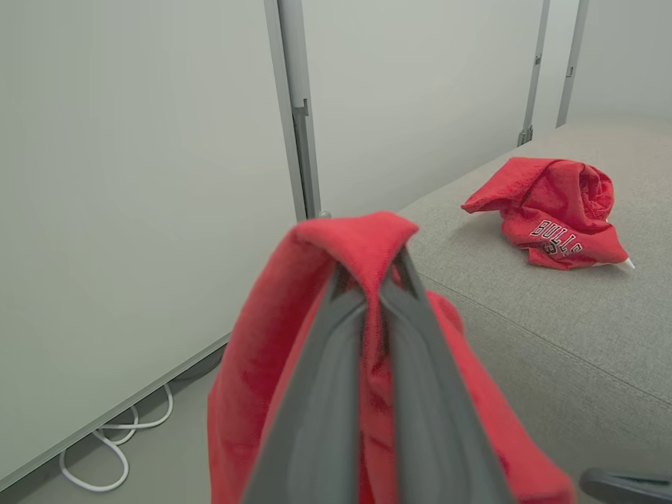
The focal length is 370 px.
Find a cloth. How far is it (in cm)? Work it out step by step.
Location: (552, 196)
Endpoints: (545, 265), (550, 159)
Apparent size = sqrt((550 - 545)^2 + (265 - 159)^2) = 106 px
True size ≈ 13.4 cm
Distance from the camera = focal length * true size / apparent size = 370 * 13.4 / 106 = 46.8 cm
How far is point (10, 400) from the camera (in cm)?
49.9
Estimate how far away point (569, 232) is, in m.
0.44
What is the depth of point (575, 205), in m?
0.44
